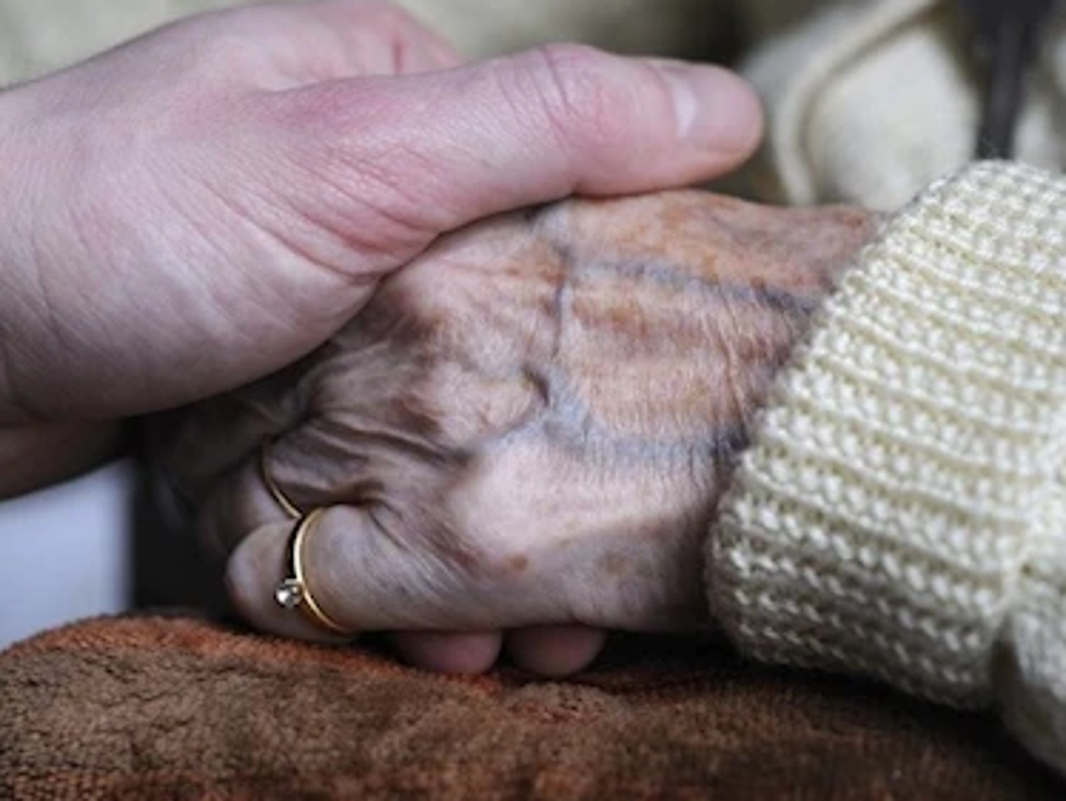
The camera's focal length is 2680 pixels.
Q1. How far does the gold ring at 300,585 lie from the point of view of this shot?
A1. 465 mm

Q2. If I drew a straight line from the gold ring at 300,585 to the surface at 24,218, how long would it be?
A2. 79 mm

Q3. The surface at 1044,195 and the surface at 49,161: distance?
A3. 173 mm

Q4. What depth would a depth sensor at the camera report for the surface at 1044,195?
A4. 447 mm

